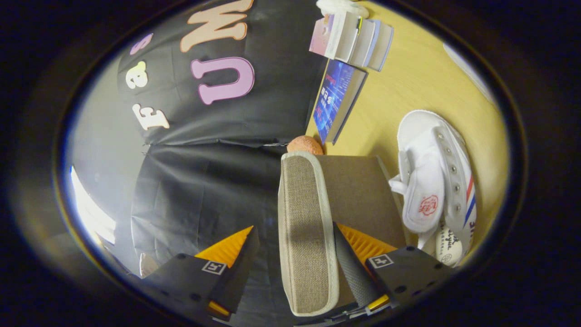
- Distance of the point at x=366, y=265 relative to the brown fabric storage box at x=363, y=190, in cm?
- About 12.6 centimetres.
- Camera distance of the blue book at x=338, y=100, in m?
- About 0.309 metres from the camera.
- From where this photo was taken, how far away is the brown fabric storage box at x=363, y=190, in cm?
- It's 17.7 centimetres away.
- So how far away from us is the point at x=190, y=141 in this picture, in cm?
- Close to 84.7 centimetres.
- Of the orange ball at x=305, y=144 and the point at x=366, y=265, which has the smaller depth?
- It looks like the point at x=366, y=265 is nearer.
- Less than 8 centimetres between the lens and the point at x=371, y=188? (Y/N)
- N
